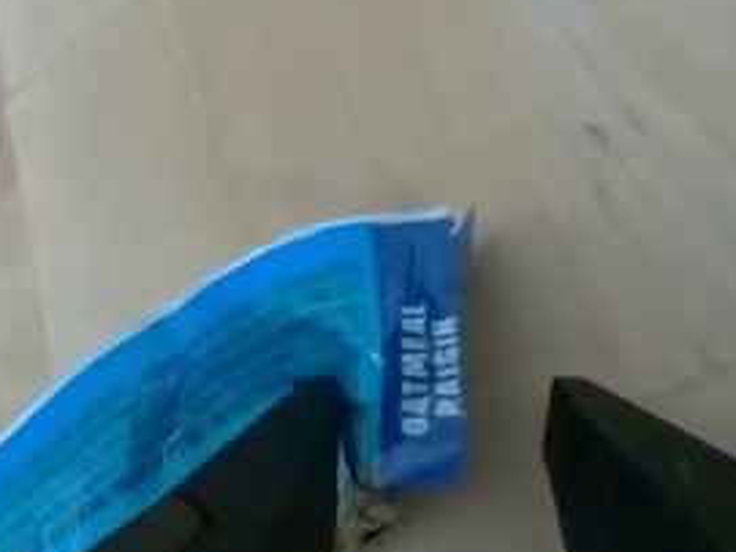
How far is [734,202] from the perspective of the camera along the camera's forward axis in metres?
0.105

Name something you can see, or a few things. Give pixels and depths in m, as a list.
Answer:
- shiny blue-and-white granola bar [202,398]: 0.105 m

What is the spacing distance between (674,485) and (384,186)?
0.068 metres

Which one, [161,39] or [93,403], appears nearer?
[93,403]

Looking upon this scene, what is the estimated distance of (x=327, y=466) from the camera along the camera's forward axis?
3.39 inches

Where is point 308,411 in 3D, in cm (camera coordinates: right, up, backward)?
(-0.6, -1.4, -9.2)

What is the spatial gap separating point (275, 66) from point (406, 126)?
0.029m

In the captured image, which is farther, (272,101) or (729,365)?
(272,101)

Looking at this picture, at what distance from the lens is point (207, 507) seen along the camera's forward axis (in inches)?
2.78

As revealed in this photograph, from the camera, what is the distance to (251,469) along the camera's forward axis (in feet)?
0.255

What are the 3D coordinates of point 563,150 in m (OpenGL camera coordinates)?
(0.026, 0.017, -0.118)

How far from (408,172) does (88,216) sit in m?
0.066

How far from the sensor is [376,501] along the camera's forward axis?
12.0cm

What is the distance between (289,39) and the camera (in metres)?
0.146

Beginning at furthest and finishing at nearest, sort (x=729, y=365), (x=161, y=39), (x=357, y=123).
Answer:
1. (x=161, y=39)
2. (x=357, y=123)
3. (x=729, y=365)

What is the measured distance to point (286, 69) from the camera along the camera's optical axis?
0.145 m

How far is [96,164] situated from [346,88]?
0.179 ft

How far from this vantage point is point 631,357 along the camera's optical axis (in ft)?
0.355
